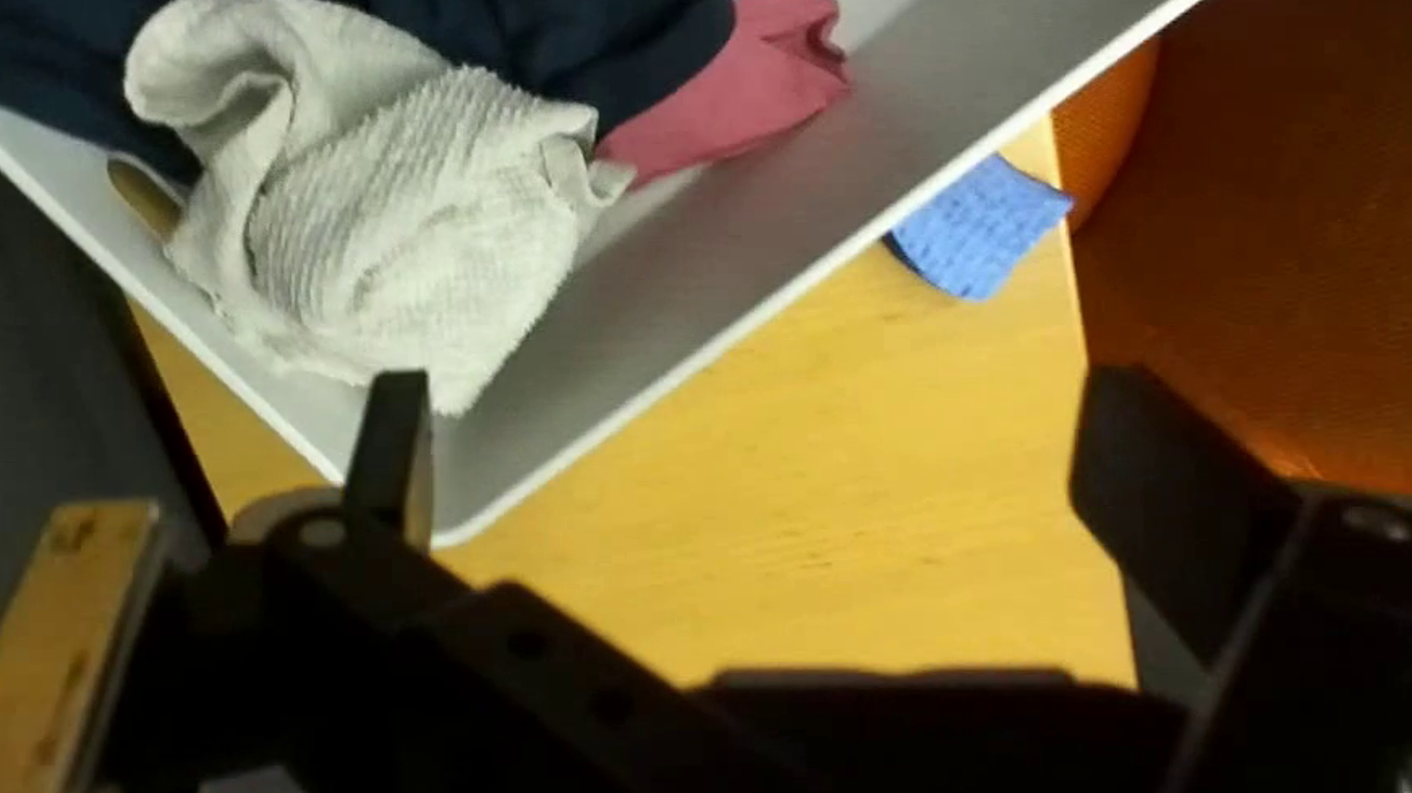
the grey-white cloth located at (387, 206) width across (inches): 7
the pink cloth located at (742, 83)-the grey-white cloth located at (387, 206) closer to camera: grey-white cloth
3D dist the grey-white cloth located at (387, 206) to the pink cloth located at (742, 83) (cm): 17
